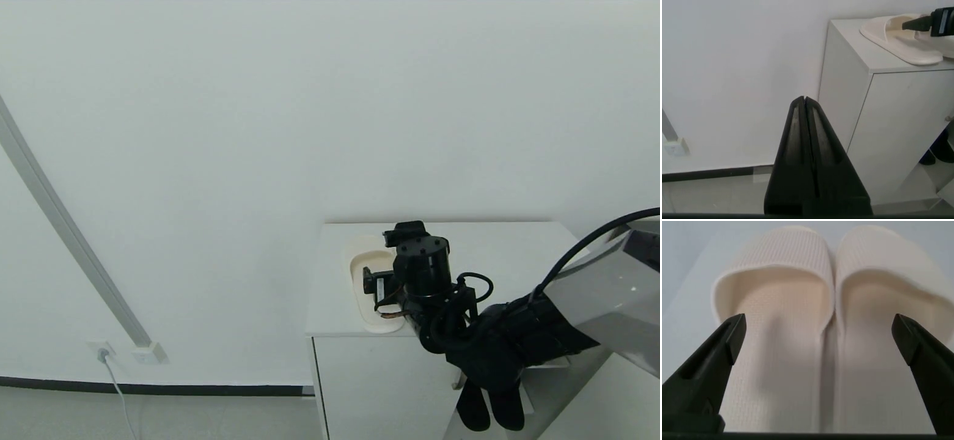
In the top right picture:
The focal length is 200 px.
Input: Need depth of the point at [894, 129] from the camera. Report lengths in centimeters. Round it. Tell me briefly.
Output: From where the picture was taken, the point at [894, 129] is about 51 centimeters away.
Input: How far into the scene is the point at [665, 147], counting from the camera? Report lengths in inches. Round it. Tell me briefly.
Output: The distance from the camera to the point at [665, 147] is 29 inches.
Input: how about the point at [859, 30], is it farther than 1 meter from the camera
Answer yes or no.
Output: no
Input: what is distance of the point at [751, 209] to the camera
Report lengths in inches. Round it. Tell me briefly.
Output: The distance between the lens and the point at [751, 209] is 35 inches.
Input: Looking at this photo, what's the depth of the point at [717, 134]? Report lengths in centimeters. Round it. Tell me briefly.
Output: From the lens, the point at [717, 134] is about 79 centimeters away.
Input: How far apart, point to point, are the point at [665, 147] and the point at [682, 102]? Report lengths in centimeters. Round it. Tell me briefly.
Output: The distance separating the point at [665, 147] and the point at [682, 102] is roughly 24 centimeters.
